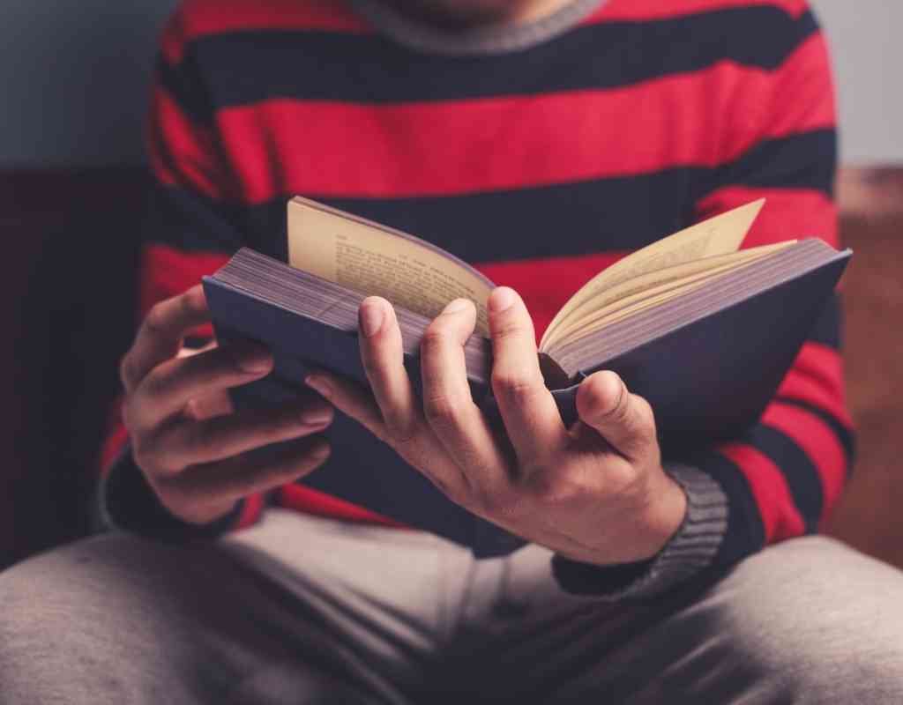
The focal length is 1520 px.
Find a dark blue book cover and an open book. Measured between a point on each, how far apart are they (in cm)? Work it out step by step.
Dark blue book cover: at (650, 352), depth: about 62.7 cm
Open book: at (615, 320), depth: about 62.7 cm
Offset across the image: about 2.0 cm
Depth offset = 62.7 - 62.7 = 0.0 cm
Total distance = sqrt(offset across the image^2 + depth offset^2) = sqrt(2.0^2 + 0.0^2) = 2.0 cm
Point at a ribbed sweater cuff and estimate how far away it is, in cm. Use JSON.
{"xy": [669, 558], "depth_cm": 74.1}
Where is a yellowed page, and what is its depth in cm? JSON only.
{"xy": [652, 287], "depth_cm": 63.5}
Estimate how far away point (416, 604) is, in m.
0.868
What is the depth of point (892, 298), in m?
1.045
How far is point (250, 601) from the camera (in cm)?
82.4
